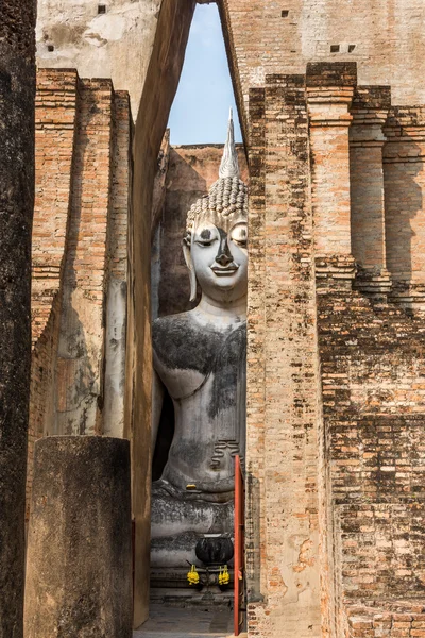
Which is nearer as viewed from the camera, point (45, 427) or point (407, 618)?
point (407, 618)

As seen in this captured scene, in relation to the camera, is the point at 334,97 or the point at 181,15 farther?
the point at 181,15

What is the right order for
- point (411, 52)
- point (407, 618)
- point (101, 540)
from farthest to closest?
point (411, 52), point (101, 540), point (407, 618)

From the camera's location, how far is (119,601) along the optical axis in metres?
6.96

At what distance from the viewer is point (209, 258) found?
44.8 feet

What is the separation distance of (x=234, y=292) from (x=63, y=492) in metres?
7.07

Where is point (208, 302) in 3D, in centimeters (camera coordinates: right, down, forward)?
(-5, -22, 1396)

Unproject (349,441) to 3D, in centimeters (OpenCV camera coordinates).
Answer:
(93, 83, 698)

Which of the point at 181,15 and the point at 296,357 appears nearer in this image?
the point at 296,357

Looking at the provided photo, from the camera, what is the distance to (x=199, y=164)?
1611 cm

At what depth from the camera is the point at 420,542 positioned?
21.0ft

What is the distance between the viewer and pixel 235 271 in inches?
532

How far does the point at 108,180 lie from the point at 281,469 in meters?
3.52

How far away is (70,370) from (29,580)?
306 cm

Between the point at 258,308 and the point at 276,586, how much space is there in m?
2.39

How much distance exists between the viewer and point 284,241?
9.10m

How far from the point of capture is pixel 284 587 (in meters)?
8.30

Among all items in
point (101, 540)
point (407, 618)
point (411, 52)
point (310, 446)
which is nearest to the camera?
point (407, 618)

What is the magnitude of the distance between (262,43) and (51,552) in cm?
767

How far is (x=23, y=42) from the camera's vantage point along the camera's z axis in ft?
13.6

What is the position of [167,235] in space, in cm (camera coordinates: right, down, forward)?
(-69, -127, 1570)

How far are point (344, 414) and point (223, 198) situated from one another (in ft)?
23.1

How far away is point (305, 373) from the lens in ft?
28.6
